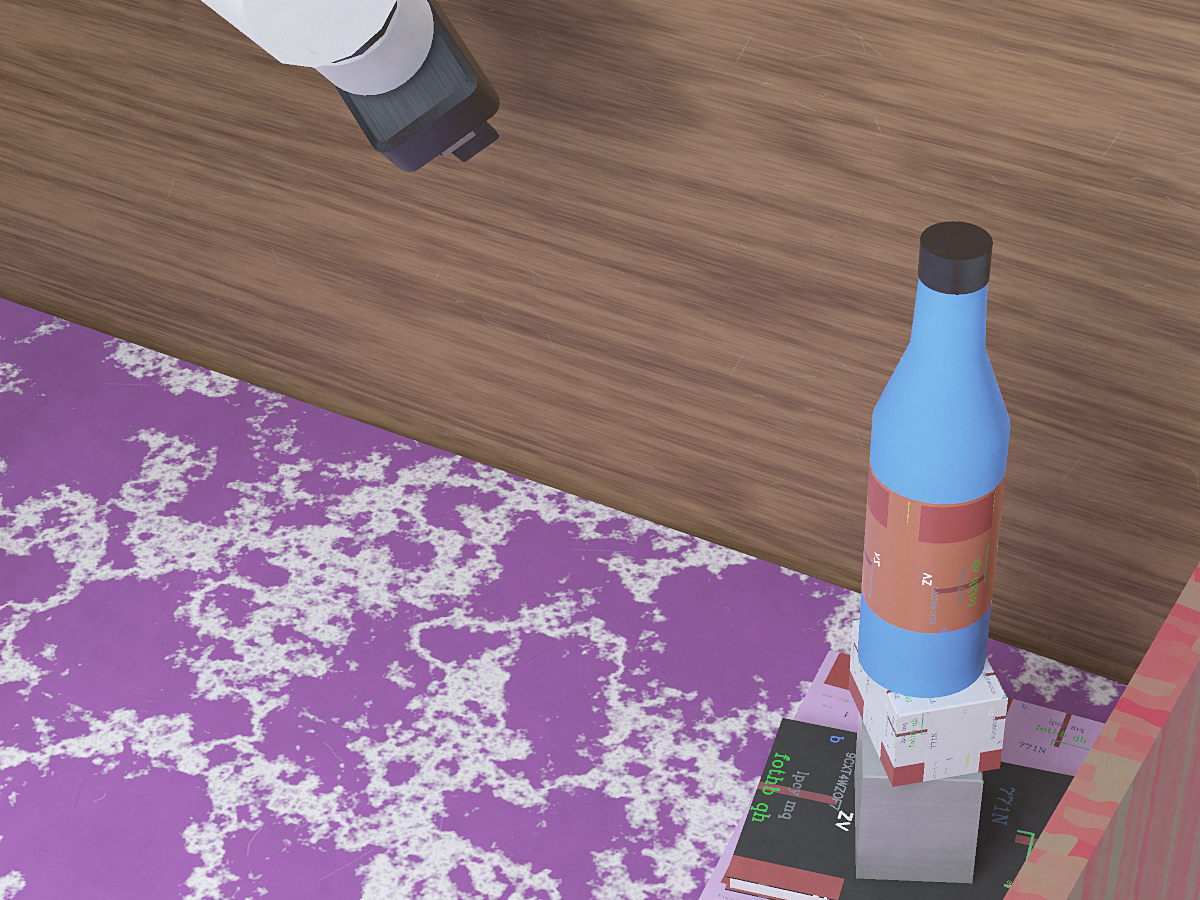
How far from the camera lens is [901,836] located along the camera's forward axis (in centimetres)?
119.2

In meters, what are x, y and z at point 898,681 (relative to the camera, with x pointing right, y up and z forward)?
(0.138, -0.107, 1.141)

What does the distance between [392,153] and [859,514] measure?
1.256ft

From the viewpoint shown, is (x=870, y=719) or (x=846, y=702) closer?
(x=870, y=719)

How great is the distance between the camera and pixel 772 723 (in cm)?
132.9

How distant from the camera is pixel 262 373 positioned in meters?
1.585

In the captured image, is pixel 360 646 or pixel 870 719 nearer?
pixel 870 719

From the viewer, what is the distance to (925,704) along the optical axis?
1140 millimetres

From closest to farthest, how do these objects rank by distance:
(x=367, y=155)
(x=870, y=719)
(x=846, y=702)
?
1. (x=870, y=719)
2. (x=846, y=702)
3. (x=367, y=155)

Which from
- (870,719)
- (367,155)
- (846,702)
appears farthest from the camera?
(367,155)

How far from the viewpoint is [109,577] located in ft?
4.705

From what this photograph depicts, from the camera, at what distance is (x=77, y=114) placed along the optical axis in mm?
1539

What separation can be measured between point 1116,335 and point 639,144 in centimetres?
27.4

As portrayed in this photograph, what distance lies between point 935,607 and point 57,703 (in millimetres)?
512

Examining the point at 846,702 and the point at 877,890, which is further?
the point at 846,702

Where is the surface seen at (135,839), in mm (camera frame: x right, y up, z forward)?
(-238, -200, 1269)

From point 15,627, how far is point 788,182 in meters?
0.504

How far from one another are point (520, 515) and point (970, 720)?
1.322 ft

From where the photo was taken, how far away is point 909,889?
1.206 m

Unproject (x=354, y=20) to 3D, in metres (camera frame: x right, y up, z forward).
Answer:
(-0.102, 0.179, 1.030)

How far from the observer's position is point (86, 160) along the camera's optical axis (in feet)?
5.112

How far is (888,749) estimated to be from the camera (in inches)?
45.63

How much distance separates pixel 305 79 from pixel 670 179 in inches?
9.39
